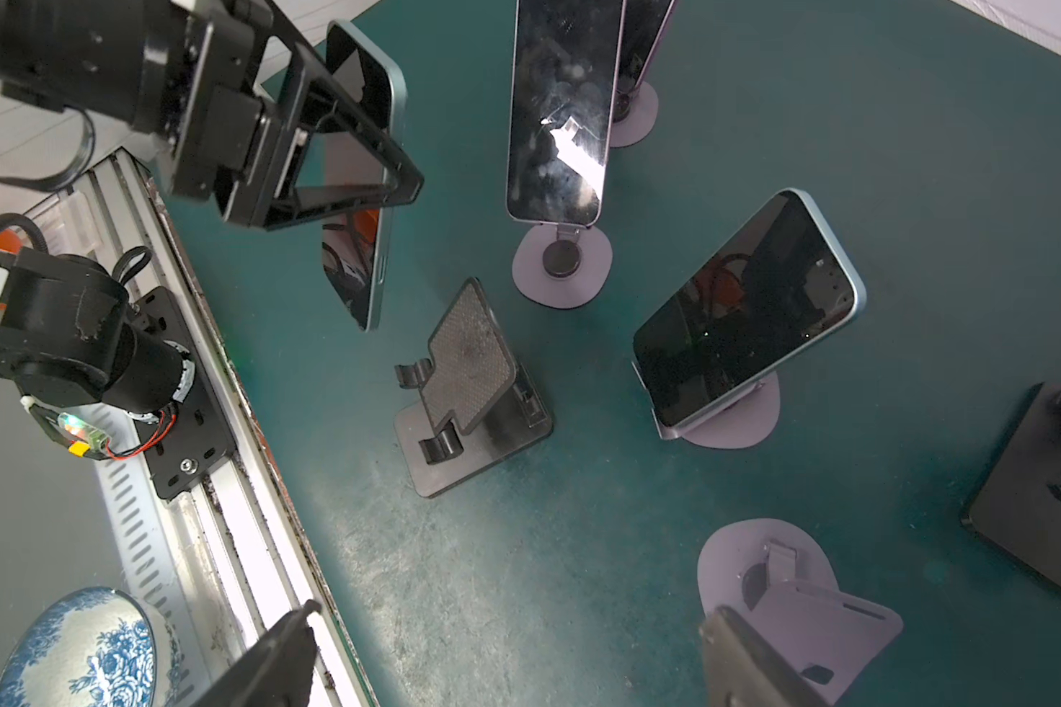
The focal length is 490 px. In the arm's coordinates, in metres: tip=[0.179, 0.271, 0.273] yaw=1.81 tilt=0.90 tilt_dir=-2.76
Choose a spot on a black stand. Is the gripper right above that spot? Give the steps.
Black stand: pixel (469, 361)
Going straight down, the gripper lands at: (572, 605)
Error right in the picture ≈ -0.047 m
Error up in the picture ≈ 0.124 m
Picture right, in the arm's axes = (cos(yaw), sin(yaw)) = (cos(1.81), sin(1.81)) = (-0.237, 0.972)
Picture up, in the arm's axes = (-sin(yaw), cos(yaw)) = (-0.972, -0.237)
Move = error right * picture right + error up * picture up = -0.047 * (-0.237, 0.972) + 0.124 * (-0.972, -0.237) = (-0.109, -0.075) m
New position = tip + move = (0.179, 0.271) + (-0.109, -0.075) = (0.070, 0.196) m
Length of the move = sqrt((-0.109)^2 + (-0.075)^2) = 0.132 m
Lined up (within 0.02 m)? 0.132 >= 0.02, so no
